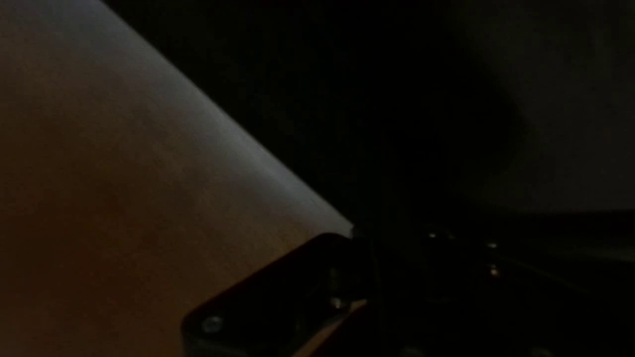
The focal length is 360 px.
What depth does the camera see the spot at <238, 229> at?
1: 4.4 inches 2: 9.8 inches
2
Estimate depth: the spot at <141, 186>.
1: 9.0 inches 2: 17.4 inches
1
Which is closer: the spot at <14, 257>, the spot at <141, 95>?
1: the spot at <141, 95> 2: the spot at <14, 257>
2
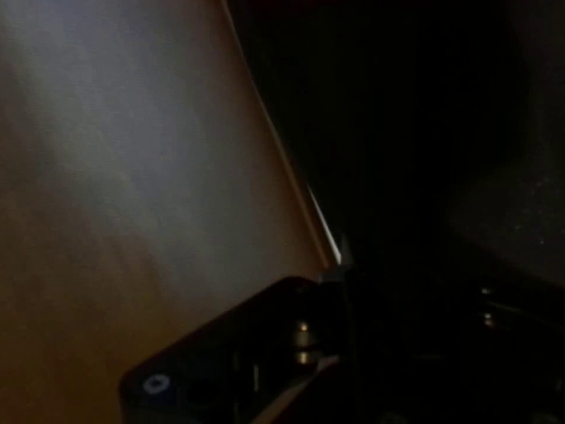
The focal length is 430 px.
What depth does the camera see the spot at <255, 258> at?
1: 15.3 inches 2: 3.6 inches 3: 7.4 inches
1
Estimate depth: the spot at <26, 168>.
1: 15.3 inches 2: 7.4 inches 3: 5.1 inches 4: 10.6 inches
4
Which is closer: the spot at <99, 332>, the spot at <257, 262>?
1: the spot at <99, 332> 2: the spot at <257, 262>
1
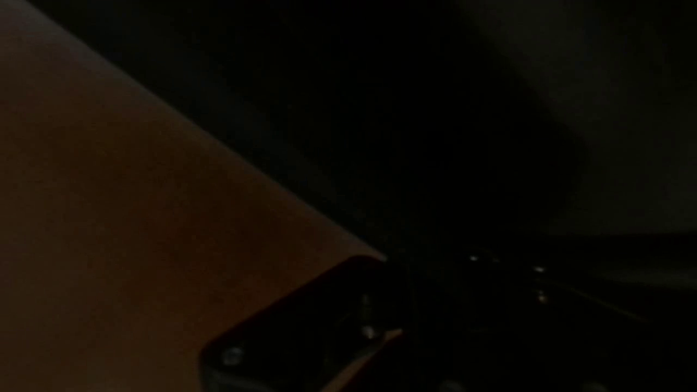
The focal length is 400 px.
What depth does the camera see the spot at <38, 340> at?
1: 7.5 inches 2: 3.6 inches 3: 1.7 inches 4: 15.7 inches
1
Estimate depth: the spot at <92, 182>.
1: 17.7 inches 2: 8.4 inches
2
